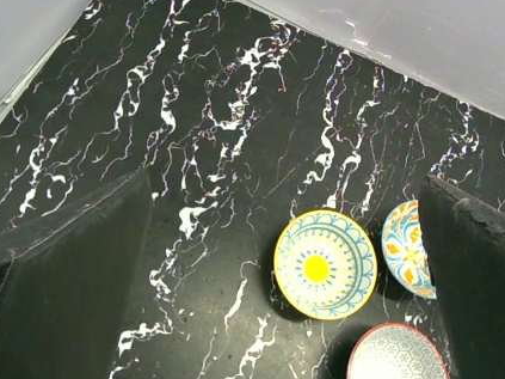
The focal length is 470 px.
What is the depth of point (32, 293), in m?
0.082
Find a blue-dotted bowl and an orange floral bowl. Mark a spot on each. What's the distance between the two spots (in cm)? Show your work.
Blue-dotted bowl: pixel (325, 260), depth ≈ 57.8 cm
Orange floral bowl: pixel (405, 252), depth ≈ 61.3 cm
Gap in the image plane ≈ 10.8 cm
Depth gap = 61.3 − 57.8 = 3.5 cm
Straight-line distance = √(gap in the image plane² + depth gap²) = √(10.8² + 3.5²) = 11.4 cm
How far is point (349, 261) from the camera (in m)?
0.570
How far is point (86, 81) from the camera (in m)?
0.615
